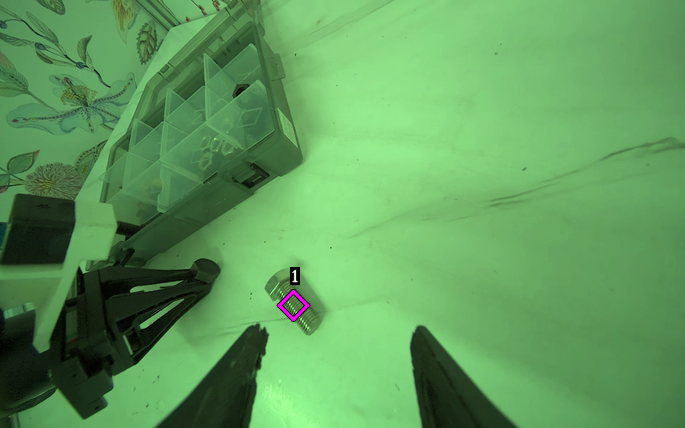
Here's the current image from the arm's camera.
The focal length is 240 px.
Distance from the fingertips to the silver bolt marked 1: 0.10 m.
